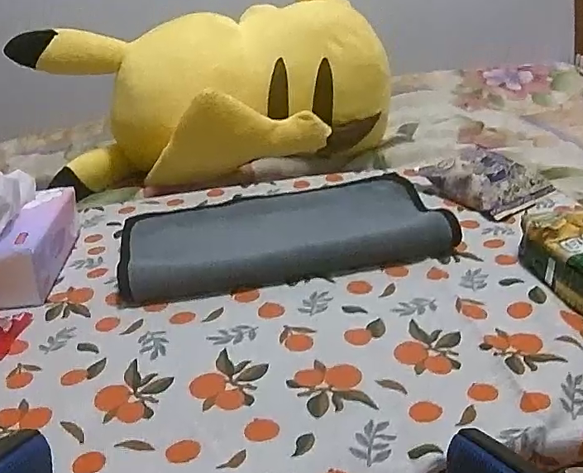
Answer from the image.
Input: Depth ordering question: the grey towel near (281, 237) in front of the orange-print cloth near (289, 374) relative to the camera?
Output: No
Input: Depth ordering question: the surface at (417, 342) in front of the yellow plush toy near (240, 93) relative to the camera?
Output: Yes
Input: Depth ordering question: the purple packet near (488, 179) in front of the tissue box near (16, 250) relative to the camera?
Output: No
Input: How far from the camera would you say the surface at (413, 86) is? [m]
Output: 1.151 meters
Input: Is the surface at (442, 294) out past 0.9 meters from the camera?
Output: No
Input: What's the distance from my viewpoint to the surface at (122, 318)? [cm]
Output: 48.4 centimeters
